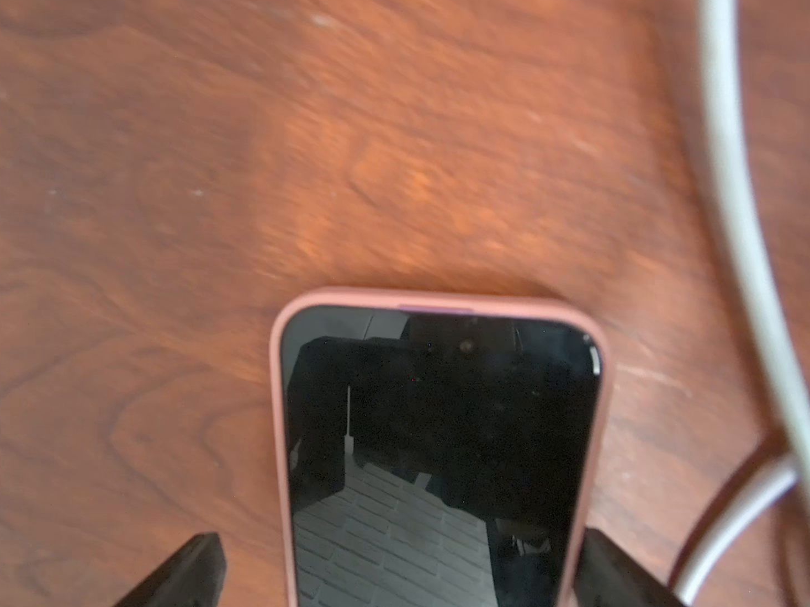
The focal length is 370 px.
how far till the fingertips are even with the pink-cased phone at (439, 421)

roughly 7 millimeters

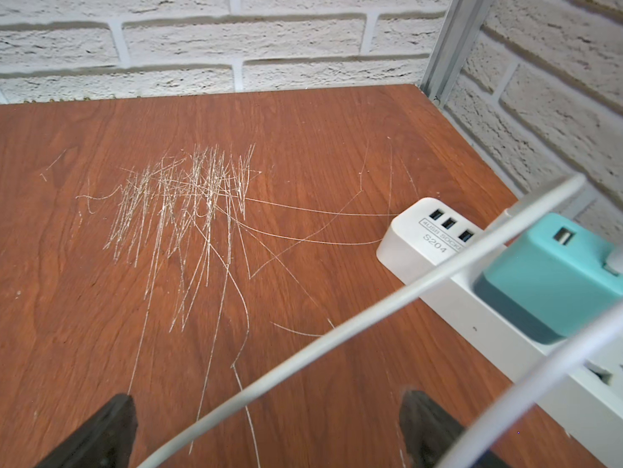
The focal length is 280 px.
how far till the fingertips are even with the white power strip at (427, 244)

roughly 111 millimeters

